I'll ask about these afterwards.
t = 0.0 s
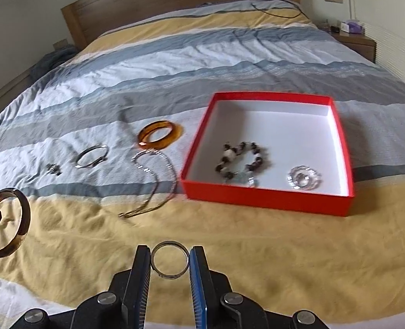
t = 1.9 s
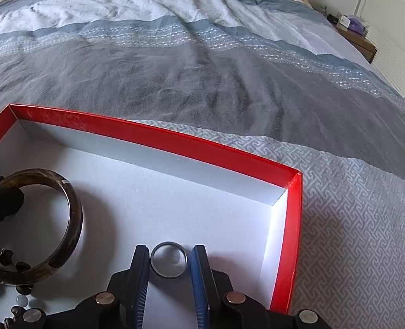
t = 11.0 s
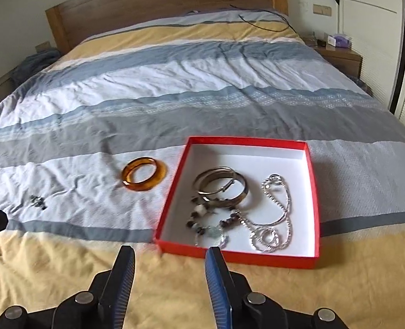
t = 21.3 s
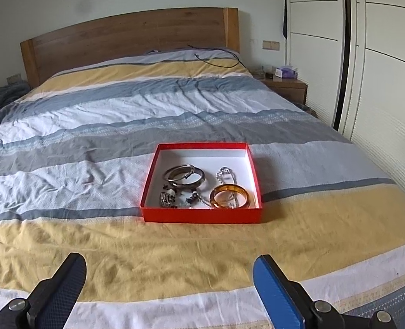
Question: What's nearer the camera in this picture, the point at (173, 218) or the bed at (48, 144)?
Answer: the point at (173, 218)

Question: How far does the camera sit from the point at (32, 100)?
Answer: 1.248 metres

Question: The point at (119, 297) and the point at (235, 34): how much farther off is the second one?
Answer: 1.500 metres

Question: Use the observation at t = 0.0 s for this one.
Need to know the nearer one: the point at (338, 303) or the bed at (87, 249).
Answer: the point at (338, 303)

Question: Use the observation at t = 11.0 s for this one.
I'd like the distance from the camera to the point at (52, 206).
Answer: 0.367 metres

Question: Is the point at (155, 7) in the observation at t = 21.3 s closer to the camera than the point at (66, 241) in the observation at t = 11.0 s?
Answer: no

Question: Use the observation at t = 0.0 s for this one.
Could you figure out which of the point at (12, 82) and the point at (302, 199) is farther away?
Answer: the point at (12, 82)

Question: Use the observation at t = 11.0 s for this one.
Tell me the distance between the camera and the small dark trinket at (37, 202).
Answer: 0.380 metres

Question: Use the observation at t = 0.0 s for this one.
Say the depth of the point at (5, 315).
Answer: 0.178 metres

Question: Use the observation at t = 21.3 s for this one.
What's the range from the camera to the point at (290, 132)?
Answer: 0.676 metres

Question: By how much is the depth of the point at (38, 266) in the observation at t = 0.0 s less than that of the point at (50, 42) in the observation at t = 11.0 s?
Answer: 1.333 metres

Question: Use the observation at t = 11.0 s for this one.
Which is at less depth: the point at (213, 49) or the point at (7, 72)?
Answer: the point at (213, 49)

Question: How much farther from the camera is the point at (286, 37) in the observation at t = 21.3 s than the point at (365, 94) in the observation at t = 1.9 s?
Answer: 1.622 metres

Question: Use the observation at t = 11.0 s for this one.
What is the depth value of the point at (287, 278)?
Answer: 0.256 metres

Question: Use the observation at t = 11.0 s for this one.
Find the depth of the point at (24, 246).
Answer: 0.301 metres

